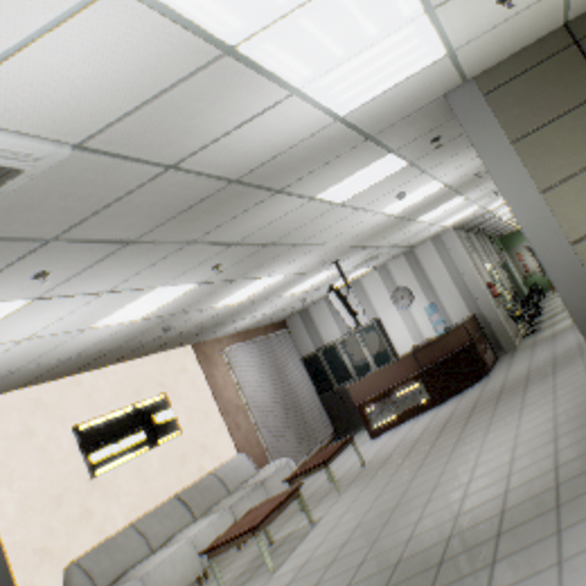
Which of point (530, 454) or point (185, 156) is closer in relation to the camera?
point (185, 156)

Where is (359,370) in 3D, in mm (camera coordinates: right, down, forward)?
(1724, 1744, 18462)

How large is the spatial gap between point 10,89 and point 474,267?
16.4 meters

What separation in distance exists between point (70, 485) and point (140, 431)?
5.90ft

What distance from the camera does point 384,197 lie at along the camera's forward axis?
956cm

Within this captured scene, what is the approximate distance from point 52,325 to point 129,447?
14.8 feet

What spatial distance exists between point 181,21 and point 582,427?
19.4 feet

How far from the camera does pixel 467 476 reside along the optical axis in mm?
8038

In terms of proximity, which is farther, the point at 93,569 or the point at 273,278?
the point at 273,278

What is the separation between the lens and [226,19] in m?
3.27

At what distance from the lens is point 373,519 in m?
8.63

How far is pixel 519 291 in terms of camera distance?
1109 inches

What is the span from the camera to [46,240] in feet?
17.1

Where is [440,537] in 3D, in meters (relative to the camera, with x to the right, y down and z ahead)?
(1.29, 1.98, 6.54)

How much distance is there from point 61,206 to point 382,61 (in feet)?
7.43

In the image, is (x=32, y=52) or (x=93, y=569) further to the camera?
(x=93, y=569)

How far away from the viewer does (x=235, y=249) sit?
27.2ft

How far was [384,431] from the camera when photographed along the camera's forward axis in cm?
1541

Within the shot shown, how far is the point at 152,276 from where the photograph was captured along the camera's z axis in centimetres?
766

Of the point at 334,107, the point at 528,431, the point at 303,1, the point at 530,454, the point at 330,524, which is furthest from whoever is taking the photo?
the point at 330,524

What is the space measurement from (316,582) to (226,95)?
5055mm

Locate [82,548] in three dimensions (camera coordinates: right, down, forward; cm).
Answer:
(-256, 304, 1027)

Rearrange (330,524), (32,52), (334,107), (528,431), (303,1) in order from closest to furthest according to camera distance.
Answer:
(32,52), (303,1), (334,107), (528,431), (330,524)
